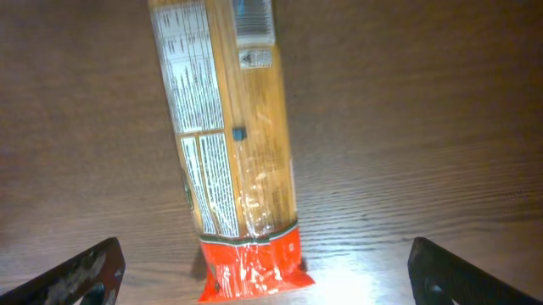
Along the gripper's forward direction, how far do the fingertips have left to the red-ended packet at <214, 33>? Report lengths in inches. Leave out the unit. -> 4.9
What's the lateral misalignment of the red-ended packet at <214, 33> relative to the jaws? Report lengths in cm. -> left: 3.7
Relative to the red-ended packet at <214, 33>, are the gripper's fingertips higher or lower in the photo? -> lower
